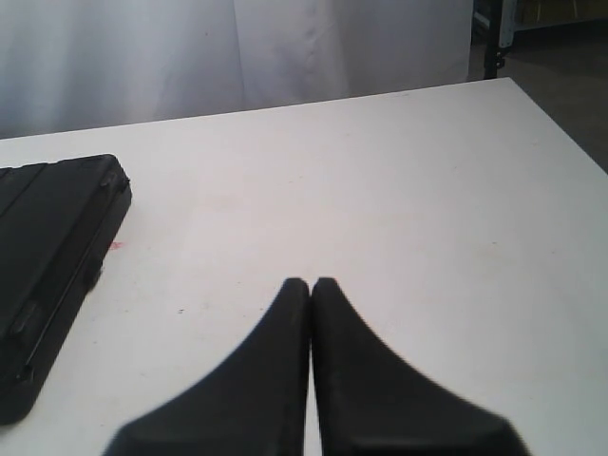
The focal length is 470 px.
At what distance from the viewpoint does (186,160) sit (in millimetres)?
579

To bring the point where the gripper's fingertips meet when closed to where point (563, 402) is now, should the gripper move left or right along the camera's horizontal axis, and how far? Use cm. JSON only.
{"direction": "right", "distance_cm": 15.0}

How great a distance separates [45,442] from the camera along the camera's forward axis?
29.3 cm

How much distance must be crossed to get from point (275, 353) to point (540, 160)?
1.583 ft

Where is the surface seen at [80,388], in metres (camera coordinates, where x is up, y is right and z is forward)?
(-0.122, -0.152, 0.323)

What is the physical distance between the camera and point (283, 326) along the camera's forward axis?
0.090m

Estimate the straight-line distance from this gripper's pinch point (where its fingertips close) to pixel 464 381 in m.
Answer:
0.213

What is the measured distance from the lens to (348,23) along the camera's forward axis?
0.782 m

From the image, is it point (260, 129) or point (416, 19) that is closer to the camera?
point (260, 129)

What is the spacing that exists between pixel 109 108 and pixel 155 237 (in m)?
0.503

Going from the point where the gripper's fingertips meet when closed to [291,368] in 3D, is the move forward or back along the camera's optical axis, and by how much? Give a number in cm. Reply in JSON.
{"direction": "back", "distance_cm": 4.5}

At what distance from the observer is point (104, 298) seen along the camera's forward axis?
39.3cm

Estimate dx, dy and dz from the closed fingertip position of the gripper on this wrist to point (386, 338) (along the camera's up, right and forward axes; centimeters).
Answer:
(-5.6, 5.6, 20.6)

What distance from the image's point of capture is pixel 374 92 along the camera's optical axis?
0.851 metres

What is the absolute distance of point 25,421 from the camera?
1.004ft

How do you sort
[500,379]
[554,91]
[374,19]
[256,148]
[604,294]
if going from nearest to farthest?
[500,379]
[604,294]
[256,148]
[374,19]
[554,91]

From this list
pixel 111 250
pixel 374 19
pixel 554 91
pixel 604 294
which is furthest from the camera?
pixel 554 91

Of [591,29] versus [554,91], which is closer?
[554,91]

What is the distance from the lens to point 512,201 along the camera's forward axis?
17.10 inches

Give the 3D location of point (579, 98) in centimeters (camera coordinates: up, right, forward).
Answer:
(51.3, 128.2, 218.8)

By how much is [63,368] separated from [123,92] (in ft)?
2.023

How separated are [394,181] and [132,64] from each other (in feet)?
1.825

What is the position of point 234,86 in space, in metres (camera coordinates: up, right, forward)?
(0.217, -0.122, 0.831)

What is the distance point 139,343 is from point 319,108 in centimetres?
42.0

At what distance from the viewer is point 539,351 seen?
304 millimetres

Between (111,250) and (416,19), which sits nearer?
(111,250)

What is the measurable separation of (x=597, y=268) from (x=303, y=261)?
226 millimetres
